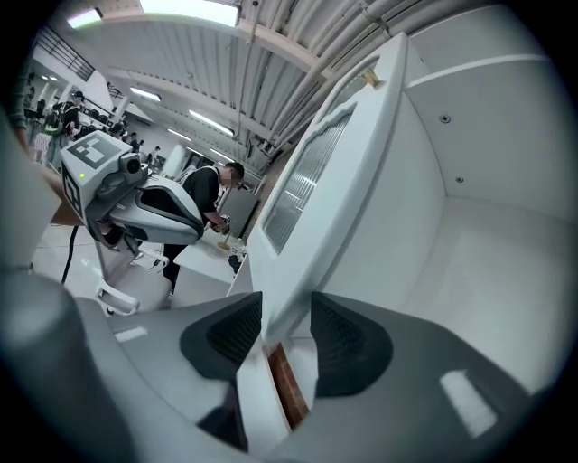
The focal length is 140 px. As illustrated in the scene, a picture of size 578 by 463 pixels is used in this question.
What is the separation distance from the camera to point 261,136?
2.475 meters

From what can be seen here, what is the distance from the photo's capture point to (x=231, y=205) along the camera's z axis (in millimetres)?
2193

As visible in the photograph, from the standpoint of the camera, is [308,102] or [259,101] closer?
[308,102]

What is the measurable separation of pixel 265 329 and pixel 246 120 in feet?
10.444

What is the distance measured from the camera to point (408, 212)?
0.407 feet

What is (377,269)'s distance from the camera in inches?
5.01

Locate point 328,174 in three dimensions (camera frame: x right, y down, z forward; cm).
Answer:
(4.1, -5.6, 13.2)

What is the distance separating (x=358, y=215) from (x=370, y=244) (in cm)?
3.4

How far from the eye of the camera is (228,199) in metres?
2.155

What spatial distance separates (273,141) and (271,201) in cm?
242.4

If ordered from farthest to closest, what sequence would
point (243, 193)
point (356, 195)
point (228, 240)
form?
point (243, 193) > point (228, 240) > point (356, 195)

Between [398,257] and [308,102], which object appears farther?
[308,102]

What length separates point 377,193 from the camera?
10.4cm

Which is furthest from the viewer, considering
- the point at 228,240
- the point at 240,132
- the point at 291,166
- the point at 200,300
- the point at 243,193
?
the point at 240,132

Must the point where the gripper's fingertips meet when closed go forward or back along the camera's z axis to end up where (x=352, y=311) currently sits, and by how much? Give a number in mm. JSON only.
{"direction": "back", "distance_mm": 47}

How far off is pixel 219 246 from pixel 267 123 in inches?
94.82

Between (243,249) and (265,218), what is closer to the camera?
(265,218)

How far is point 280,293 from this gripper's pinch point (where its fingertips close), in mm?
9

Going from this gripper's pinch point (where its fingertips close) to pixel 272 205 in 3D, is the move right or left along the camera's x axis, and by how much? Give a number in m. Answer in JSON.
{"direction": "left", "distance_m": 0.031}

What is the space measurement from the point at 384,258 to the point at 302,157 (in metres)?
0.272

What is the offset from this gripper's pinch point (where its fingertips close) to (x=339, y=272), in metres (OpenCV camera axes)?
(0.055, -0.011, 0.014)

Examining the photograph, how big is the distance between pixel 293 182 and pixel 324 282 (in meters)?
0.223

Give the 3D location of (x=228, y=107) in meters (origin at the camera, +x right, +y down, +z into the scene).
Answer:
(-1.169, -2.399, 2.052)

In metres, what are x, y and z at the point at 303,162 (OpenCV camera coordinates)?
(0.035, -0.145, 0.282)

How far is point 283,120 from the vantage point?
5.051 feet

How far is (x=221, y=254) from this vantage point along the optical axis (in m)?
1.340

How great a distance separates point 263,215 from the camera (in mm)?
343
